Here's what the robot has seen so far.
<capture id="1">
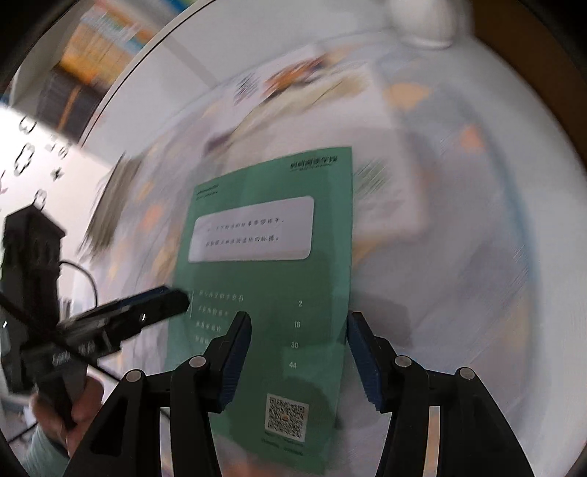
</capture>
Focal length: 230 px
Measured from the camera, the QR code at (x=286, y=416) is 4.6 inches away.
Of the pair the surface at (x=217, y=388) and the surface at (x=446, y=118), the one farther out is the surface at (x=446, y=118).
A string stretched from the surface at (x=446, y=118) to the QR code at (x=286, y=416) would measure 9.5 inches.
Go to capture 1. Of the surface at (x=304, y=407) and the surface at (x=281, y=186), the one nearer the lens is the surface at (x=304, y=407).
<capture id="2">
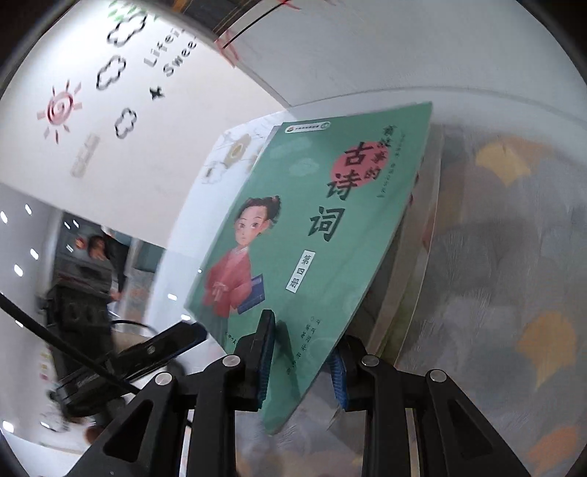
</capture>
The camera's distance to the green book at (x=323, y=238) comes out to 4.2 inches.
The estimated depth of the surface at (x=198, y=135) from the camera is 43.2 inches.
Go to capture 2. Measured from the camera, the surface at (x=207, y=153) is 46.0 inches away.
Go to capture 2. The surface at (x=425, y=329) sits 4.6 inches from the camera.
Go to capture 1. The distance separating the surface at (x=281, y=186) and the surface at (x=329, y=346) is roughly 4.6 inches.
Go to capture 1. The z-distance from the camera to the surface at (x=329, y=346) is 4.7 inches.
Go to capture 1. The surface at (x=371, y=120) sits 5.9 inches from the camera.
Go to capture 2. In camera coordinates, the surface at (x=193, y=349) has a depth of 10.7 inches.
